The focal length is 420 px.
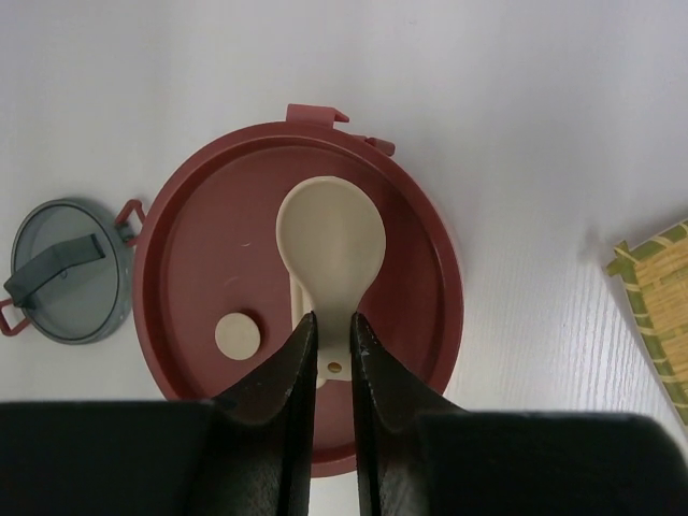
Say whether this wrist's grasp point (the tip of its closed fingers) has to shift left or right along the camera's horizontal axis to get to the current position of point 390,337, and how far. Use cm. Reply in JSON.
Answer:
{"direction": "right", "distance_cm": 2.2}

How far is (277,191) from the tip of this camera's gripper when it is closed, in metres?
0.061

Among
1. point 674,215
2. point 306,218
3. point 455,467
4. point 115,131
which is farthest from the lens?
point 115,131

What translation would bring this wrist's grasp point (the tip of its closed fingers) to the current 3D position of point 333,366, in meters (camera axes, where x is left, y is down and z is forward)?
(0.000, 0.021, 0.015)

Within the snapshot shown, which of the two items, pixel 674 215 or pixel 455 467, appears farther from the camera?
pixel 674 215

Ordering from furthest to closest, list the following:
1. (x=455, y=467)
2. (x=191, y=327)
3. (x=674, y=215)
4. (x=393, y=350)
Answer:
(x=674, y=215)
(x=191, y=327)
(x=393, y=350)
(x=455, y=467)

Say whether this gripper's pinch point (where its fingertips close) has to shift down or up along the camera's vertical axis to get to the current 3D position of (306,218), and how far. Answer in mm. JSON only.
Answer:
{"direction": "up", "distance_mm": 34}

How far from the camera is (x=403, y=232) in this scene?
15.9 centimetres

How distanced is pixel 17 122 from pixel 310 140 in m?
0.423

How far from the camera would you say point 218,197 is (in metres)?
0.183

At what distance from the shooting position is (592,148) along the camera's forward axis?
278 mm

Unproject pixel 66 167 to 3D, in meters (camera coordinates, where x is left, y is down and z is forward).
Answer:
(0.273, -0.093, 0.409)

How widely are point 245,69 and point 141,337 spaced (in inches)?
9.76

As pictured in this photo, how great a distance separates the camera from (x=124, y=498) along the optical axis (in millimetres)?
30

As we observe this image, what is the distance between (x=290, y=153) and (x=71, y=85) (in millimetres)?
354

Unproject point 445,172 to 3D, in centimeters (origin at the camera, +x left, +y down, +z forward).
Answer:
(-7.4, -6.5, 30.7)

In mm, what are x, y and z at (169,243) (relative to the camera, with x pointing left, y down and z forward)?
(80, -8, 192)

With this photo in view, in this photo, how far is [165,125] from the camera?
0.372m

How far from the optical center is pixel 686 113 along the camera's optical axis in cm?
26.2

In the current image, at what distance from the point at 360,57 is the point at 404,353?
0.245 m

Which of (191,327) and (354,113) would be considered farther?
(354,113)

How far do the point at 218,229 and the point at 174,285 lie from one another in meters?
0.035

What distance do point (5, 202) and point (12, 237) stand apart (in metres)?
0.037

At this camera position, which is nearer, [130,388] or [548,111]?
[548,111]

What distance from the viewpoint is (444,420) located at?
1.49 inches

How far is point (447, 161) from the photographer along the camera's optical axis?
30.6 cm

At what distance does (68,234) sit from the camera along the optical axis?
1.306ft
